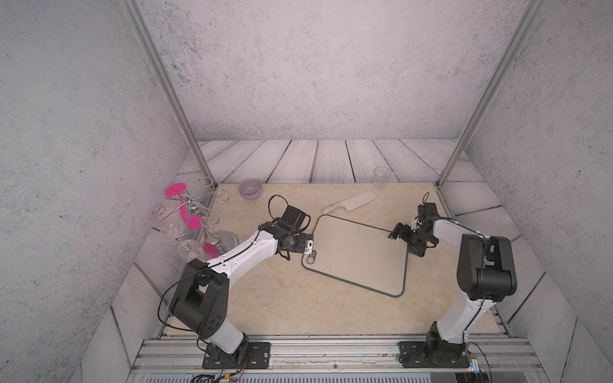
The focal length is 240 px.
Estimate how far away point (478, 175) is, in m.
0.989
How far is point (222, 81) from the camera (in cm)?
88.9
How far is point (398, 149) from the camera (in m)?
1.122
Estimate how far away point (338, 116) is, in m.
0.999
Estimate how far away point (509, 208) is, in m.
0.845
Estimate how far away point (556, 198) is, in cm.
67.6
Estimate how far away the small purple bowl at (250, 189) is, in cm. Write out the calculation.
Edges: (238, 189), (262, 189)
Physical size ≈ 11.4 cm
Size in pixels = 262 − 238 = 24 px
Distance = focal length × physical size ÷ size in pixels = 240 × 11.4 ÷ 24 = 114.0 cm
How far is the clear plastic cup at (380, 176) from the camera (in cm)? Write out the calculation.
Edges: (376, 187), (384, 165)
Physical size ≈ 11.4 cm
Size in pixels = √((384 − 376)² + (187 − 165)²) = 23 px
Distance = focal length × physical size ÷ size in pixels = 240 × 11.4 ÷ 23 = 119.0 cm
